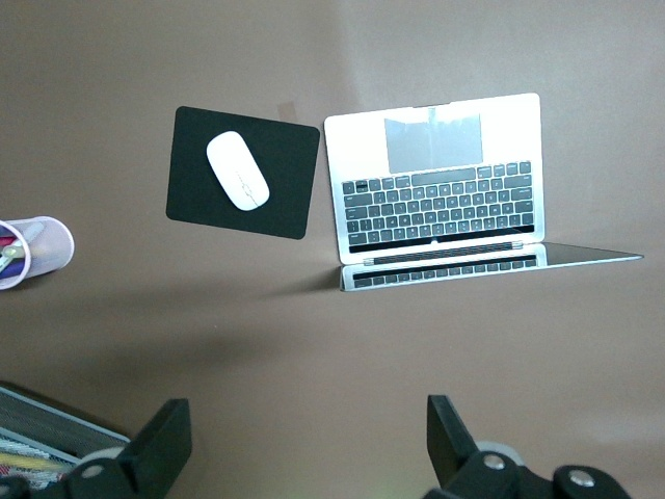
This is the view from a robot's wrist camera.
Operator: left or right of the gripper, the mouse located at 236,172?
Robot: left
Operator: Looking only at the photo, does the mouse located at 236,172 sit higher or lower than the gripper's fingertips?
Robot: In the photo, the mouse located at 236,172 appears higher than the gripper's fingertips.
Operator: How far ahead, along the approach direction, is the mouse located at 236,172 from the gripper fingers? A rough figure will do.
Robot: 0.41 metres from the fingertips.
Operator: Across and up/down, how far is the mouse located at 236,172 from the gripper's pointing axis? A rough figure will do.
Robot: It's 0.13 metres to the left and 0.14 metres up in the gripper's frame.
